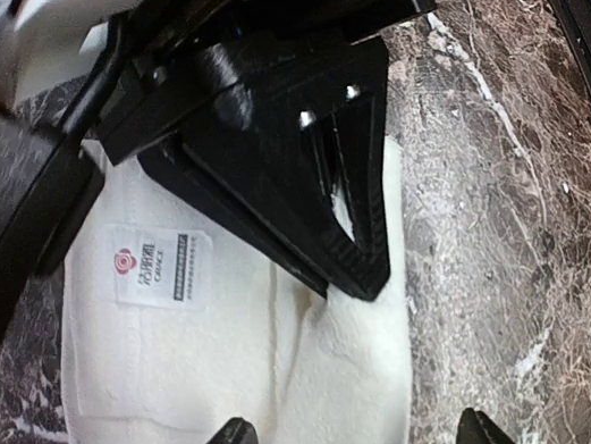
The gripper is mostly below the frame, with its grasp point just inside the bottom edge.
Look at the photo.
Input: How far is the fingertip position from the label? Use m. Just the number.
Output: 0.104
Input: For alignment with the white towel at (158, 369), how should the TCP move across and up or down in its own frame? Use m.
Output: left: 0.080, then down: 0.021
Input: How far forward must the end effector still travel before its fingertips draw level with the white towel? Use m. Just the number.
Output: 0.040
